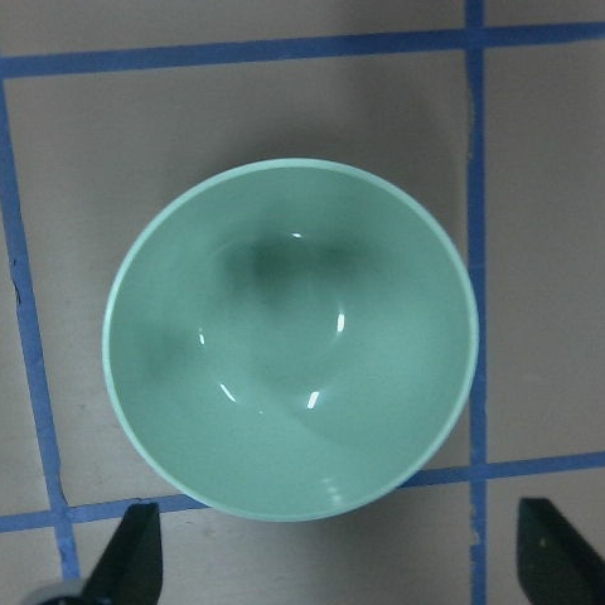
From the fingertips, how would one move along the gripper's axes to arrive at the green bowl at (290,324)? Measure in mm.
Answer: Left by 13 mm, then up by 30 mm, then forward by 151 mm
